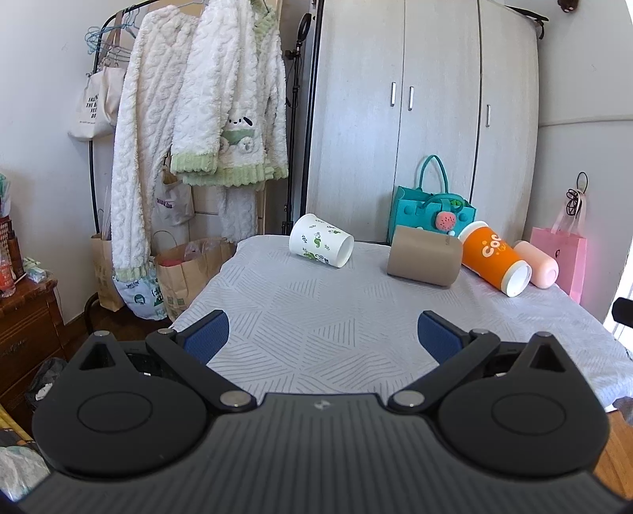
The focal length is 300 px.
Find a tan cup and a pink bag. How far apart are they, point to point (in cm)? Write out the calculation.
Tan cup: at (423, 256), depth ≈ 39.4 cm
Pink bag: at (563, 245), depth ≈ 80.7 cm
Offset across the image ≈ 75.3 cm
Depth offset = 80.7 - 39.4 = 41.3 cm
Straight-line distance = √(offset across the image² + depth offset²) = √(75.3² + 41.3²) = 85.9 cm
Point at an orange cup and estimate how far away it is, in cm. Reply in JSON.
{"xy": [489, 256], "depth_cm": 41.8}
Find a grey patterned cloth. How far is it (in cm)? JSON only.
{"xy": [313, 327], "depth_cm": 29.7}
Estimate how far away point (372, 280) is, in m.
0.413
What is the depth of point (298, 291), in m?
0.367
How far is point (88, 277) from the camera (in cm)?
109.8
